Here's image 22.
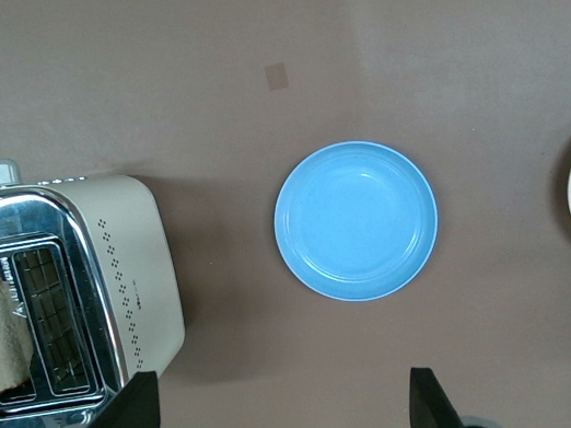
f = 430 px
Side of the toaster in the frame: left.
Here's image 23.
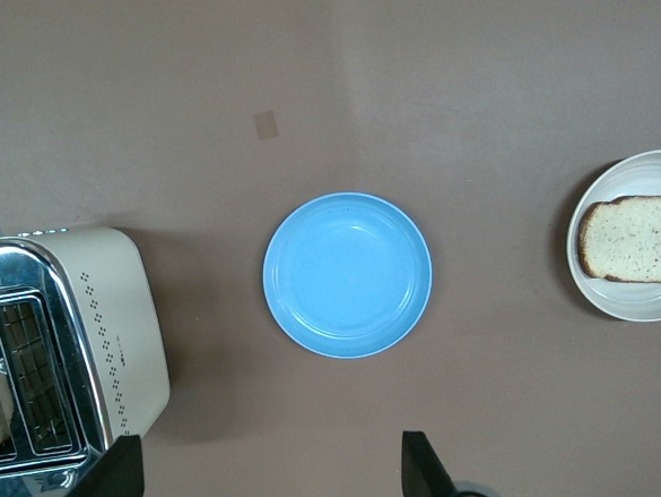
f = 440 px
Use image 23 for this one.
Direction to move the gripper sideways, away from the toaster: right.
